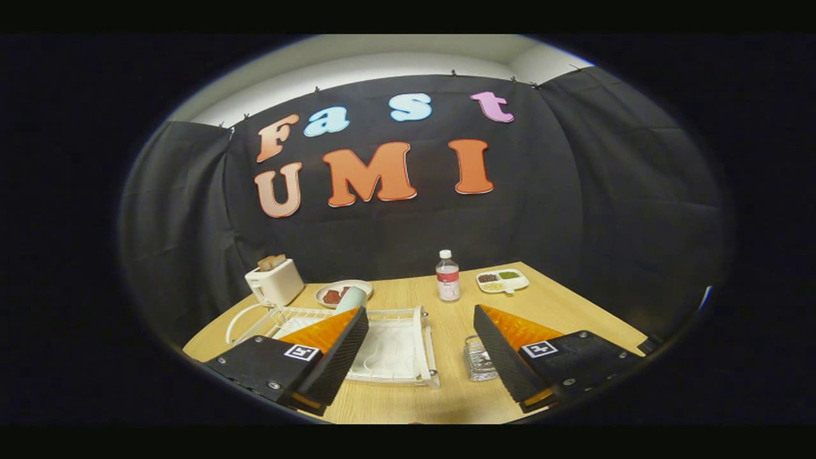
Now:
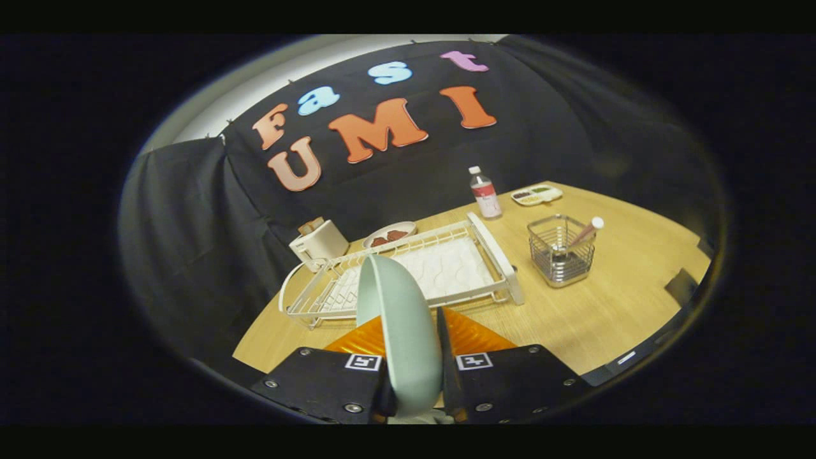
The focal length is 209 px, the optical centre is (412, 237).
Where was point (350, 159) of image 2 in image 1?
[331, 201]
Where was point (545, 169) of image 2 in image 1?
[523, 248]
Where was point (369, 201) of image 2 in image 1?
[336, 248]
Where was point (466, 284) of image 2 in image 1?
[394, 370]
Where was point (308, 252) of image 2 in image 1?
[262, 288]
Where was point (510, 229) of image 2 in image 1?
[460, 317]
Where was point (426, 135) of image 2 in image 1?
[414, 193]
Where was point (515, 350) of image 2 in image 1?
on the gripper
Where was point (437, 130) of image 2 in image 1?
[427, 189]
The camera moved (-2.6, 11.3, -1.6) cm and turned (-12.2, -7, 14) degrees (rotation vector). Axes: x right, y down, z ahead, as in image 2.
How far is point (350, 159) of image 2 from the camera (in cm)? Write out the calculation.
In image 1: (331, 201)
Lens distortion: too large to triangulate
Depth by eye: about 78.1 cm
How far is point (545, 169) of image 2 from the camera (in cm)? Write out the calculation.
In image 1: (523, 248)
Lens distortion: too large to triangulate
Depth by eye: about 72.3 cm
